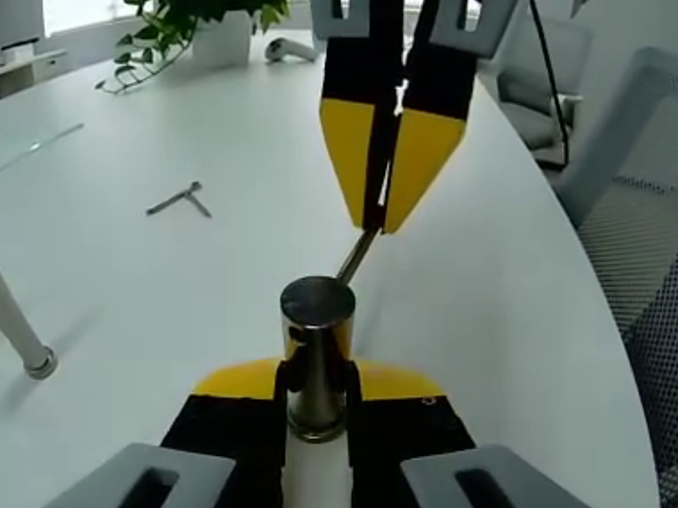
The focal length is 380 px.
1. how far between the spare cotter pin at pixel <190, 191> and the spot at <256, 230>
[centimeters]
7.6
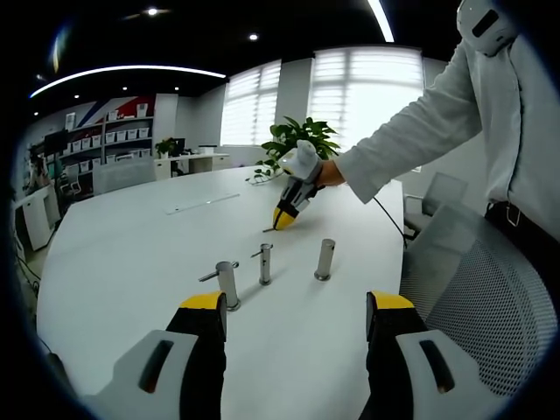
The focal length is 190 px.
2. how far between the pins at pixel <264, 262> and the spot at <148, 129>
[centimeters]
531.3
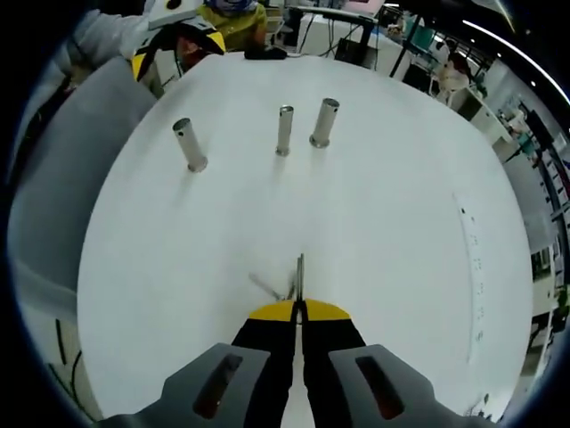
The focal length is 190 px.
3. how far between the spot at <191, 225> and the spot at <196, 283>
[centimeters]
5.8
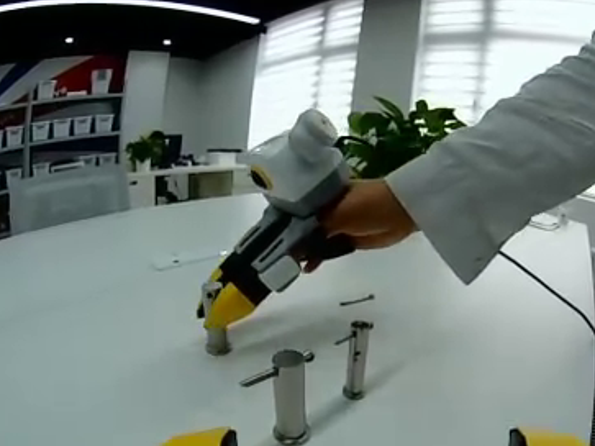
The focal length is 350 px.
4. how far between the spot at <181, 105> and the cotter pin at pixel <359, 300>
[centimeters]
564.7
